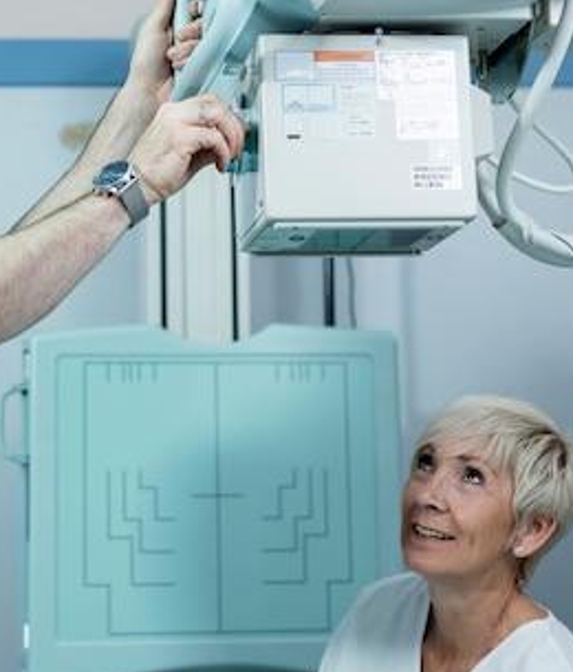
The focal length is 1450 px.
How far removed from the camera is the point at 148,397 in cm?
202

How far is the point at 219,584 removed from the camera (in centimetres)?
202

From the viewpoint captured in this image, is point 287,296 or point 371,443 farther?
point 287,296

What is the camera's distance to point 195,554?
2.02 metres

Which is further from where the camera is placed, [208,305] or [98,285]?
[98,285]

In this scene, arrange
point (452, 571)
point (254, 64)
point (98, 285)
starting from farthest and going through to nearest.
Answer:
point (98, 285)
point (452, 571)
point (254, 64)

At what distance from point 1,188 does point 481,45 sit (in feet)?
4.48

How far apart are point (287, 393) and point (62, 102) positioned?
2.50ft

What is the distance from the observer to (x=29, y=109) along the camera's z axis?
2503mm

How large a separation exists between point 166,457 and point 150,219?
0.36m

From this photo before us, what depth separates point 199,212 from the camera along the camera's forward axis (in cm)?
212

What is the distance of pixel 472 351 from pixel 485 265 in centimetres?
15

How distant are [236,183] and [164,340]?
1.05ft

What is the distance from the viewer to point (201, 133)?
1269mm

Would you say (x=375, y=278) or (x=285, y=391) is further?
(x=375, y=278)

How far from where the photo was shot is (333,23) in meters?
1.20

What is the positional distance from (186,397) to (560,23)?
0.96m

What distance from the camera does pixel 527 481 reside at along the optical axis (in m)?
1.85

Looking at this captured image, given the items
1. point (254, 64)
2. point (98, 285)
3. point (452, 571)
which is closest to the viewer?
point (254, 64)

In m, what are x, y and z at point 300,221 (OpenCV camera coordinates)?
(0.01, -0.09, 1.17)

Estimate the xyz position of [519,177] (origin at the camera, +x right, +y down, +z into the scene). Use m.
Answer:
(0.21, -0.14, 1.34)

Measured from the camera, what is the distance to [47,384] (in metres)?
1.99

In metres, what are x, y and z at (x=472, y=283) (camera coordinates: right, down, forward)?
(0.33, -0.09, 2.60)
